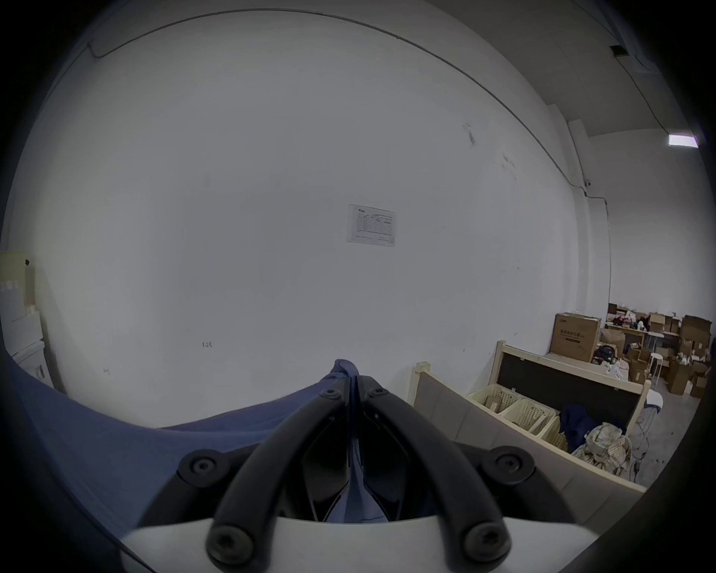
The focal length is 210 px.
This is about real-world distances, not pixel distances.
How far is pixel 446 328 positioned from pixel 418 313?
0.232m

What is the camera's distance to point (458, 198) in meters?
1.065

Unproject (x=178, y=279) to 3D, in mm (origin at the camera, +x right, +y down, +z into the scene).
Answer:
(-683, -27, 615)

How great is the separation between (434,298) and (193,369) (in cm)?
116.2

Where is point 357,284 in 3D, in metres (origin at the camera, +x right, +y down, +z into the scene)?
(-0.005, -0.012, 0.880)

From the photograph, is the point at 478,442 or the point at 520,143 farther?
the point at 520,143

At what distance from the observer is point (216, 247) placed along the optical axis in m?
0.666

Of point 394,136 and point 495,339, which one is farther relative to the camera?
point 495,339

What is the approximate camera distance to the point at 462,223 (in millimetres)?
1088

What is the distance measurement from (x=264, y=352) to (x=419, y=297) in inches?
29.02

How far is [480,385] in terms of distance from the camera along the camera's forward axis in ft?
4.266

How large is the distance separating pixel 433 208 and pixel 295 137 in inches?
29.12

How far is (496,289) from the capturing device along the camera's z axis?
1.259 metres

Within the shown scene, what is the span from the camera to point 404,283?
0.965 meters

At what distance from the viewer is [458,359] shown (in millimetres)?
1158

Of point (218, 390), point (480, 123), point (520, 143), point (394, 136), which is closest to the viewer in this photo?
point (218, 390)

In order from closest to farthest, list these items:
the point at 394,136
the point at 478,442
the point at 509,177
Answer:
the point at 478,442
the point at 394,136
the point at 509,177

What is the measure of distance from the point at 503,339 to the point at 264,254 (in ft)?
5.512

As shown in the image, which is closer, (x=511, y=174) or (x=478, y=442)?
(x=478, y=442)

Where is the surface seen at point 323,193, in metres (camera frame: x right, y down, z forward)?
(-0.139, -0.380, 0.798)

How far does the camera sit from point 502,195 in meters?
1.244

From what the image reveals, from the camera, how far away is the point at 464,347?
3.842ft

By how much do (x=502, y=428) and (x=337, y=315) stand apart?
2.440 ft
